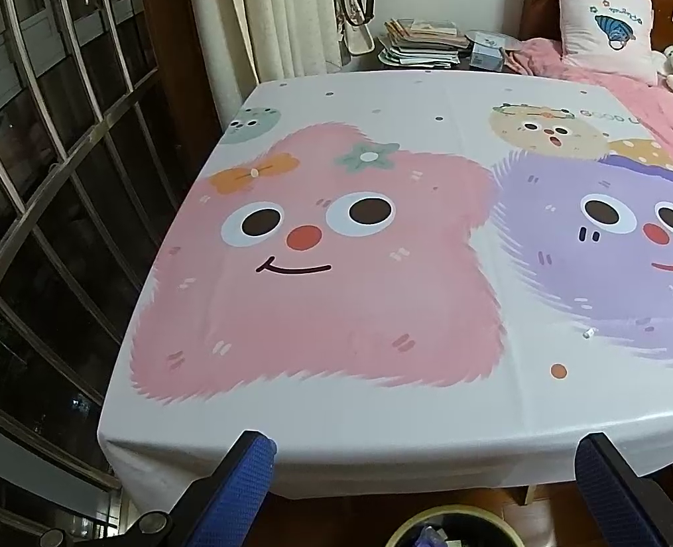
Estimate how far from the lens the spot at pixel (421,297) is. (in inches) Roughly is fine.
Roughly 15 inches.

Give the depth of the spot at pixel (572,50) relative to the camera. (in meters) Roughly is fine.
Roughly 1.05 meters.

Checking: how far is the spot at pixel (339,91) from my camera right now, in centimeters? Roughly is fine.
Roughly 70 centimeters.

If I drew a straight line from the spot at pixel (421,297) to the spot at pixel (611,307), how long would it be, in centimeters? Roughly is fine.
Roughly 19 centimeters.

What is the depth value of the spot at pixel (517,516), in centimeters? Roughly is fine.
Roughly 74 centimeters.

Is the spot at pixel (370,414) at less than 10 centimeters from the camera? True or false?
False.

